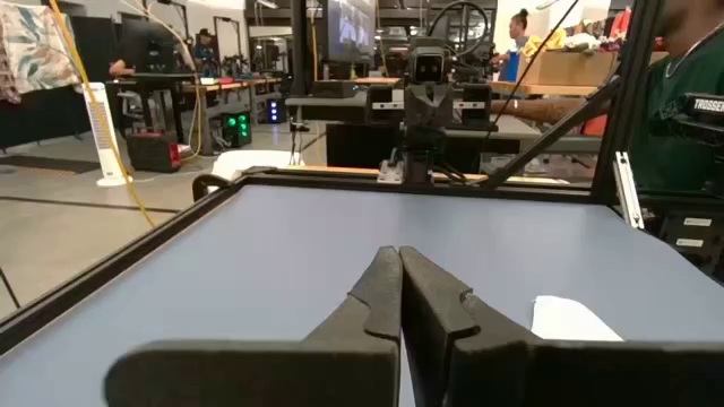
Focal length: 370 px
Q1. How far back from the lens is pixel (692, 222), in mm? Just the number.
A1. 722

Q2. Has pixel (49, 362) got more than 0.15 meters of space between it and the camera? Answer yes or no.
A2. Yes.

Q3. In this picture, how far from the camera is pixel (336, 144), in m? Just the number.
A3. 1.375

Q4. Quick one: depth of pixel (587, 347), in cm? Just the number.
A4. 3.5

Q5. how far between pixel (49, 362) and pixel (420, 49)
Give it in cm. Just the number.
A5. 57.8

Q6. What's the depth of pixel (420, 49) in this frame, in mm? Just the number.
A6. 563

